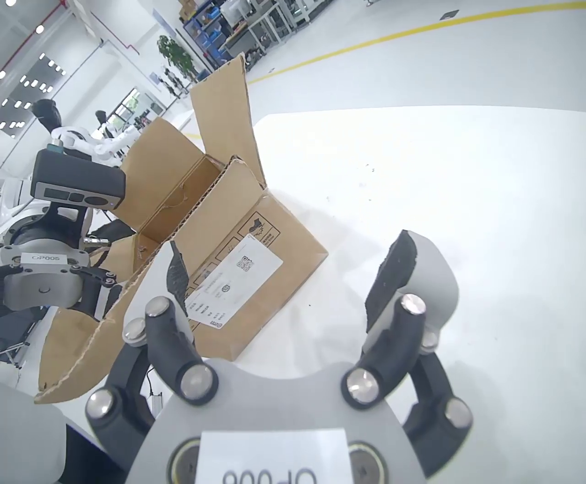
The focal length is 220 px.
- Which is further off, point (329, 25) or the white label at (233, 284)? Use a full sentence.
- Checking point (329, 25) against the white label at (233, 284), the farther from the camera turns out to be point (329, 25).
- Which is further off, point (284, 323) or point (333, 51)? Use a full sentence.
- Checking point (284, 323) against point (333, 51), the farther from the camera turns out to be point (333, 51).
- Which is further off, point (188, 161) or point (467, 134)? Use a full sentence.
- Checking point (188, 161) against point (467, 134), the farther from the camera turns out to be point (188, 161).
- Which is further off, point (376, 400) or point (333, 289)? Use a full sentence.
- Checking point (376, 400) against point (333, 289), the farther from the camera turns out to be point (333, 289).
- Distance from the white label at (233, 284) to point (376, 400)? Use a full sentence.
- The distance separating point (376, 400) and the white label at (233, 284) is roughly 0.250 metres.
